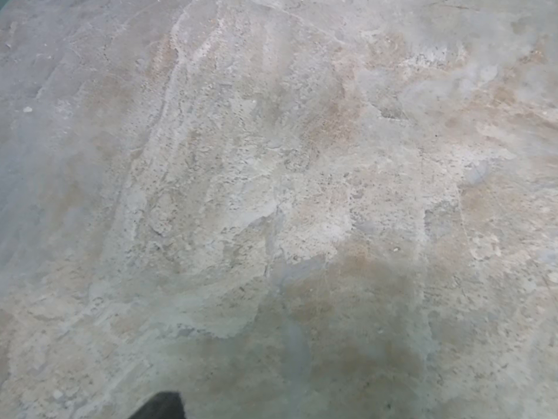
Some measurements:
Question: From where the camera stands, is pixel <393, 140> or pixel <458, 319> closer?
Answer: Pixel <458, 319>

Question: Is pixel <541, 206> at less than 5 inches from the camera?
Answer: No

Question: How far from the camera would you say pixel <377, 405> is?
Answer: Approximately 5.9 inches

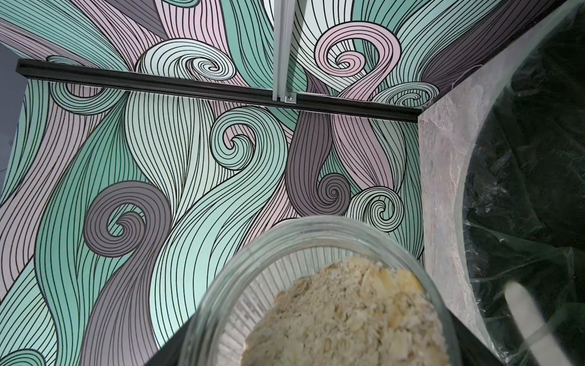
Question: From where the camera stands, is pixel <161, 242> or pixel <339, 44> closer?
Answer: Pixel <339, 44>

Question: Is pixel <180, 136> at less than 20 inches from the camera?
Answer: No

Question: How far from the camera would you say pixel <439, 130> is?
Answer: Approximately 22.2 inches

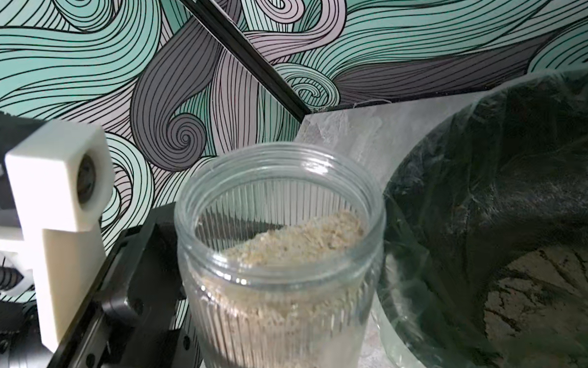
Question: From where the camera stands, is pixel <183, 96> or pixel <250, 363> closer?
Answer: Pixel <250, 363>

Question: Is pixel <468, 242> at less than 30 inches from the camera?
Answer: Yes

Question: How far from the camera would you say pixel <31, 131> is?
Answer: Approximately 4.3 inches

